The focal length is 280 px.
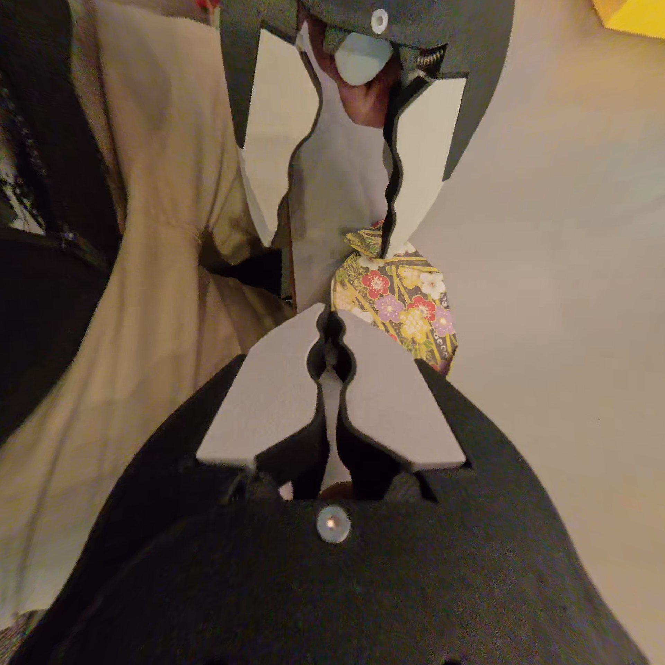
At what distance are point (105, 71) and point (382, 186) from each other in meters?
0.20

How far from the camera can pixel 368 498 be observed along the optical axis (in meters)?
0.14

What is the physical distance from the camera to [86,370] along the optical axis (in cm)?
15.0

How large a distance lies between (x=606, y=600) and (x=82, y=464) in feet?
1.00

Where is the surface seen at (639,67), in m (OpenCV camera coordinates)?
(0.343, -0.296, 0.312)

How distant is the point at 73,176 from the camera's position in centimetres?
13.8

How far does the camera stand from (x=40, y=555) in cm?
14.4

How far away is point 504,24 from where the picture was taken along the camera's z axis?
0.329ft

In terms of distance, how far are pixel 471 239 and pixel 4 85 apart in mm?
258

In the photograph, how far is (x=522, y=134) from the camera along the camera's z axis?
0.815 ft

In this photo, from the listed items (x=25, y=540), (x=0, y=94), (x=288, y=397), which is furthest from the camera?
(x=25, y=540)

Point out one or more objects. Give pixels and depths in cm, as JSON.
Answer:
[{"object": "floral paper", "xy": [406, 309], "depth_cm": 16.6}, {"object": "cream-white table", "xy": [557, 324], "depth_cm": 20.5}]

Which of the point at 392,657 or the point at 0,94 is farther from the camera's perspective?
the point at 0,94

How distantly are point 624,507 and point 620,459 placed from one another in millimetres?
29

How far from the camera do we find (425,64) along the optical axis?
112 millimetres

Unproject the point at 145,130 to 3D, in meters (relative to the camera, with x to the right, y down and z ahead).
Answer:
(-0.125, -0.136, 0.188)

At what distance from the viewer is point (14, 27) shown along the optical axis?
117mm

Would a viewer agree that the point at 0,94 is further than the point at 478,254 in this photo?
No
